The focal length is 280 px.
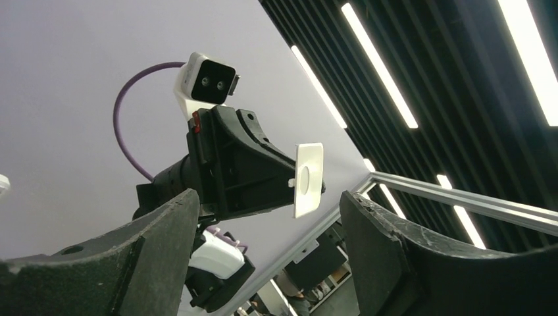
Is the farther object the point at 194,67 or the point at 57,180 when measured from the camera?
the point at 57,180

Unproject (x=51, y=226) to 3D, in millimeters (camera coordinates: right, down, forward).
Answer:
(-588, 174, 726)

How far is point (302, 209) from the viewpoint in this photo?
0.18 meters

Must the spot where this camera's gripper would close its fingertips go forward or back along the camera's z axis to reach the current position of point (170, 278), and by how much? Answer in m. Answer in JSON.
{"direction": "back", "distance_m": 0.047}

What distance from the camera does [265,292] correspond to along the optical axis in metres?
0.88

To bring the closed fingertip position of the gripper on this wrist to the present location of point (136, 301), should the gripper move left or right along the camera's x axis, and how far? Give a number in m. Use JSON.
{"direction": "left", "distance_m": 0.036}

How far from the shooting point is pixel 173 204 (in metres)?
0.12

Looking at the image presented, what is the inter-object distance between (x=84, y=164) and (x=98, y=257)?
821 mm

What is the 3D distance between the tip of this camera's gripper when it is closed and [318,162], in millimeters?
53

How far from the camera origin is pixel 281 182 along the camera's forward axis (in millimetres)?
221

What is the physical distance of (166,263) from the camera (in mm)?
100

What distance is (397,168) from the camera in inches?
119.83

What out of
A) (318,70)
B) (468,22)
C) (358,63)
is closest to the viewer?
(468,22)

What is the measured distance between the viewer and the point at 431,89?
200.5cm

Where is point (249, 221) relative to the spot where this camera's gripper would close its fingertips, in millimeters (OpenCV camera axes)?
(-90, 177, 736)

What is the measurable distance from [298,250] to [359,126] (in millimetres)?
2479

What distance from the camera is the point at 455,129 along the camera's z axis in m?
2.07

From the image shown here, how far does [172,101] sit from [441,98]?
1923 mm

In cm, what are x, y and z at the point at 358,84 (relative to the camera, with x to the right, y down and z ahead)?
(76.5, -71.5, 273.5)

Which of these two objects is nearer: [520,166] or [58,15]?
[58,15]

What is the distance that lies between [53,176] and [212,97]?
2.219 feet

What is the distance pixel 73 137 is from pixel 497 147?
89.04 inches

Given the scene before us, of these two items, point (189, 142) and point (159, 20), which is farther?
point (159, 20)

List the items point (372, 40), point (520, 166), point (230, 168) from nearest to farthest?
1. point (230, 168)
2. point (520, 166)
3. point (372, 40)

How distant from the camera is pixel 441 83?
200.2 cm

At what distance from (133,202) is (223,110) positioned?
2.144 feet

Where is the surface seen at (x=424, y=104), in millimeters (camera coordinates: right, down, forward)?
(1123, -421, 2187)
